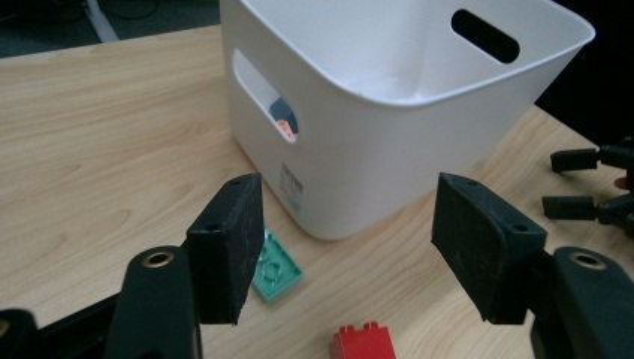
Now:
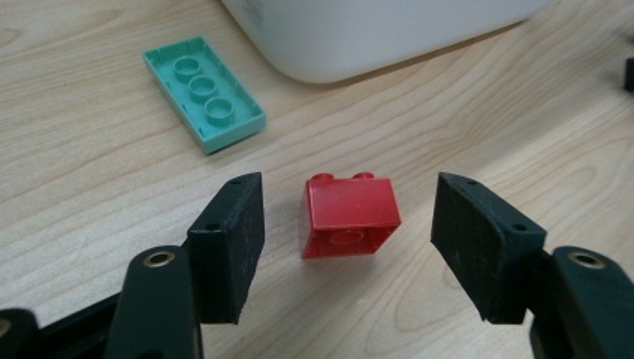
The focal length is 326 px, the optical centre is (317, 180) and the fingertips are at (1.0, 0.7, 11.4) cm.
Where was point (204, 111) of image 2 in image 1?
[262, 272]
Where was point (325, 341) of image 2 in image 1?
out of view
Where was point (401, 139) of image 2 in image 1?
[391, 276]
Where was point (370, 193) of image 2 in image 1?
[376, 341]
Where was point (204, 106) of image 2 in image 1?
[262, 269]
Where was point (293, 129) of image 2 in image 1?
[319, 275]
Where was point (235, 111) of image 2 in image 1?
[282, 270]
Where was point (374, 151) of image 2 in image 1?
[373, 288]
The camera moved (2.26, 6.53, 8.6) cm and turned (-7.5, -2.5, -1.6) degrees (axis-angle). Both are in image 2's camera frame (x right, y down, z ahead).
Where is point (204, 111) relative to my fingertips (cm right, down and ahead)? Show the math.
Same point in image 1: (262, 272)
Lens distortion: small
Without the rotation = (262, 272) rotated by (7.5, 2.5, 1.6) degrees = (276, 226)
Shift in y = 226 - 111 = 115 px
Pixels from centre = 226 - 180 = 46 px
Depth = (focal length * move down - pixels from centre * move ahead) / shift = (326 * 6.53 - 46 * 8.6) / 115 = (2128.78 - 395.6) / 115 = 1733.18 / 115 = 15.1 cm
Right of the camera = (x - centre x) * depth / focal length = (204 - 317) * 15.1 / 326 = -5.2 cm
Down from the camera = (y - centre y) * depth / focal length = (111 - 180) * 15.1 / 326 = -3.2 cm
From the fingertips = (right, down, depth) - fingertips = (-5.2, -3.2, 15.1) - (1.0, 0.7, 11.4) = (-6.2, -3.9, 3.7) cm
Between the fingers? no
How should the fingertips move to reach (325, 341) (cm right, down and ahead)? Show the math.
Same point in image 1: out of view, so can't triangulate
Estimated depth: about 11.7 cm
Right of the camera = (x - centre x) * depth / focal length = (325 - 317) * 11.7 / 326 = 0.3 cm
Down from the camera = (y - centre y) * depth / focal length = (341 - 180) * 11.7 / 326 = 5.8 cm
From the fingertips = (right, down, depth) - fingertips = (0.3, 5.8, 11.7) - (1.0, 0.7, 11.4) = (-0.7, 5.1, 0.3) cm
Between the fingers? no
